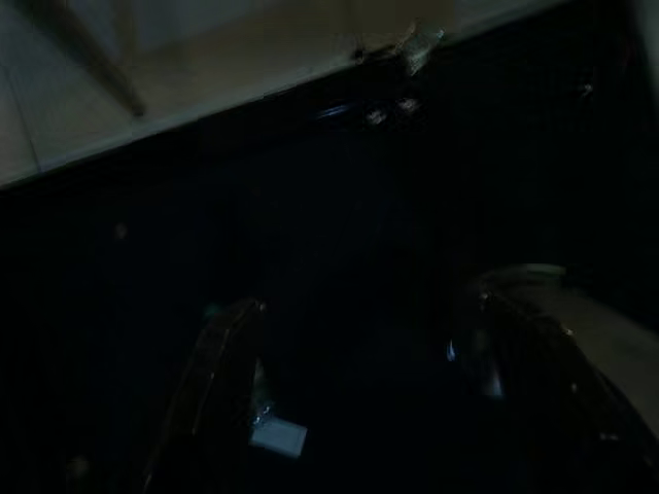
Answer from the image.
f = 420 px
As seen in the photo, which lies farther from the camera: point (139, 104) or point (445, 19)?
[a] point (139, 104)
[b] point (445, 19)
[a] point (139, 104)
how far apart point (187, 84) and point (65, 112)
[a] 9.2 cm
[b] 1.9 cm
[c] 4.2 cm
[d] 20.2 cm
[d] 20.2 cm
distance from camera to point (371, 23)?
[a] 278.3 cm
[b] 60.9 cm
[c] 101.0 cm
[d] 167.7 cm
[b] 60.9 cm
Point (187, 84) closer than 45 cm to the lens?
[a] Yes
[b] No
[b] No
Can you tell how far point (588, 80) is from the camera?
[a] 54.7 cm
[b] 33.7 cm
[a] 54.7 cm
